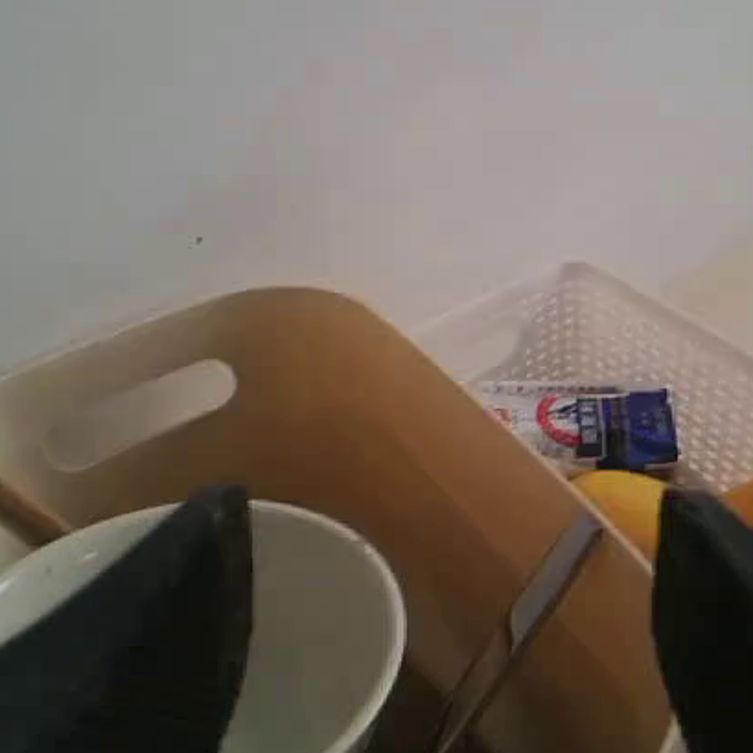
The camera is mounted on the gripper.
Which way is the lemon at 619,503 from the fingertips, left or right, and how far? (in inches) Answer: 3 in to the right
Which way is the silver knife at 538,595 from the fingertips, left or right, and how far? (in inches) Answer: 1 in to the right
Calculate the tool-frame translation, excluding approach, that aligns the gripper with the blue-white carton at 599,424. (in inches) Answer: 3 in to the right and 5 in down
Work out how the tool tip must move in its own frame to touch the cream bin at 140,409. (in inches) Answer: 5 in to the left, 4 in down and 9 in forward
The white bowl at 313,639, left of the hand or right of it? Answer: left
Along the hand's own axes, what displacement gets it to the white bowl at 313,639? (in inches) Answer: 2 in to the left, 4 in down and 4 in forward
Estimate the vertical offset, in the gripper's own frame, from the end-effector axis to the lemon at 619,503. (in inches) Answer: 5 in down
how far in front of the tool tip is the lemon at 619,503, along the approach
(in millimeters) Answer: 221 mm
